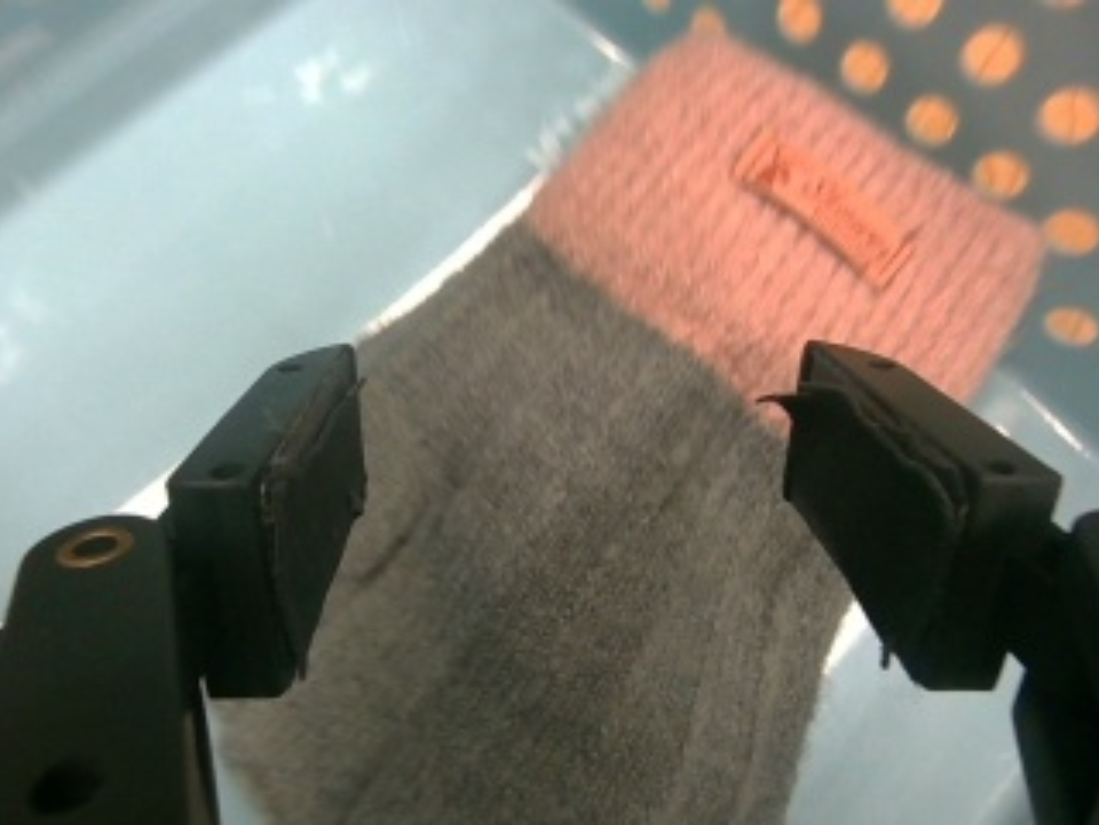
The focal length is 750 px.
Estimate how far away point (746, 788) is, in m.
0.144
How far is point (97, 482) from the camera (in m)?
0.147
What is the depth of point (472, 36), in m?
0.181
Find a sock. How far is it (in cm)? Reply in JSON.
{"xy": [585, 603], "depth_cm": 15.0}
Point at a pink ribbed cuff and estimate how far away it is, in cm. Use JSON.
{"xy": [709, 259], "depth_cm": 16.6}
